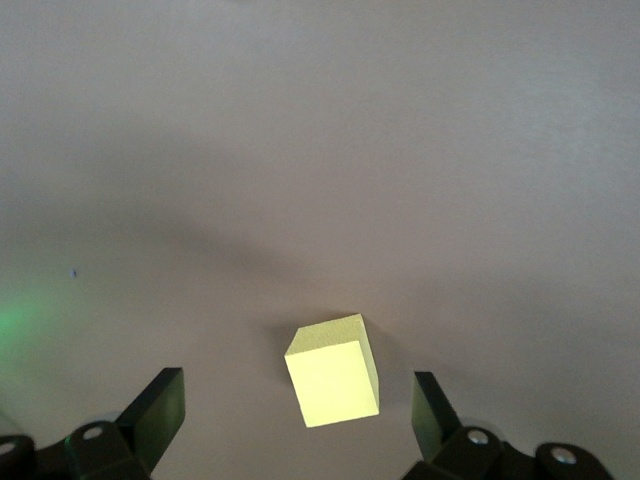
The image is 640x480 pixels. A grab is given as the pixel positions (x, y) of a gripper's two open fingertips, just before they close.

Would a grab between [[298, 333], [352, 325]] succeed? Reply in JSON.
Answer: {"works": false, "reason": "too_narrow"}

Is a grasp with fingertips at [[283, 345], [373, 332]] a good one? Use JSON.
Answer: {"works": true}

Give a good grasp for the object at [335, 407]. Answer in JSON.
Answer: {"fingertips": [[281, 356], [380, 336]]}

